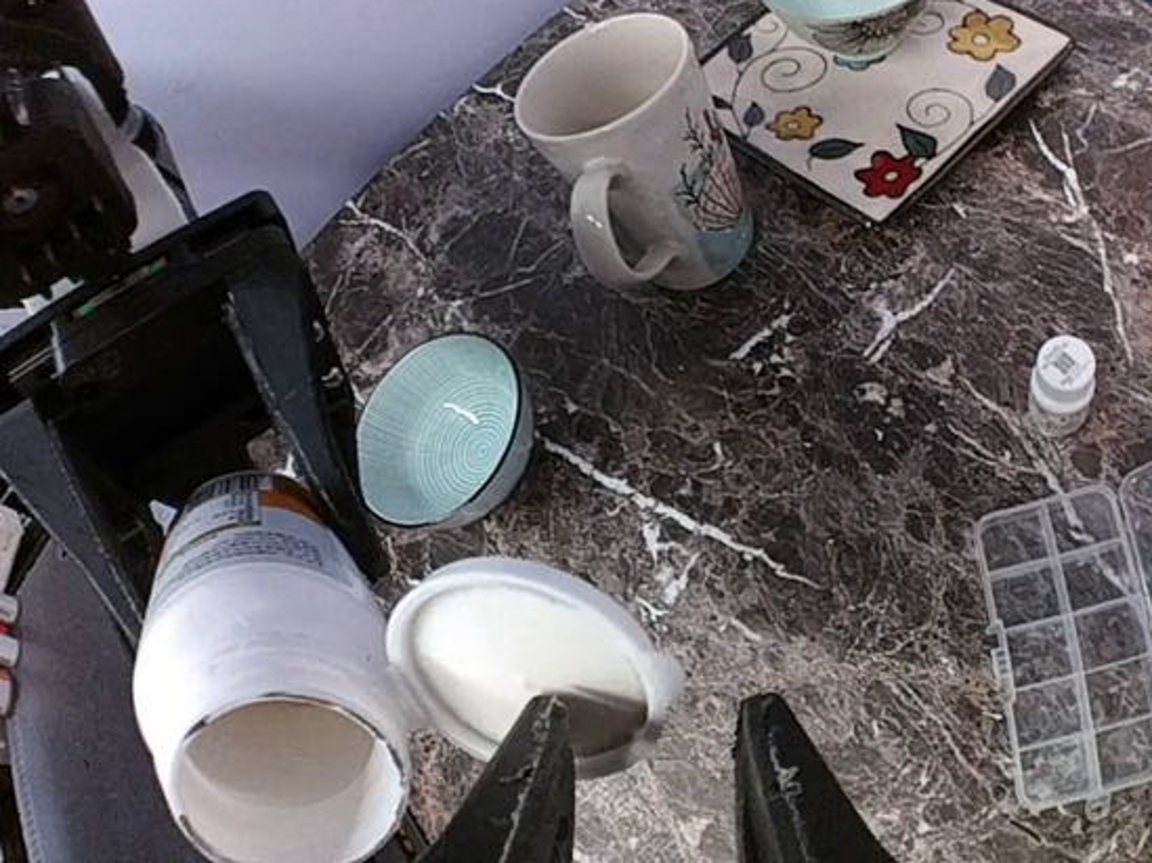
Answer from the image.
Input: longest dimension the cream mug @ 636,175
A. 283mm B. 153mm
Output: B. 153mm
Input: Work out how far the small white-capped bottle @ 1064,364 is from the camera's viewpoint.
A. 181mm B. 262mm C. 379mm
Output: B. 262mm
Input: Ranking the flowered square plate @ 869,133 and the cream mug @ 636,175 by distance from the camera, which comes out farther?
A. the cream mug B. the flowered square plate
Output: B. the flowered square plate
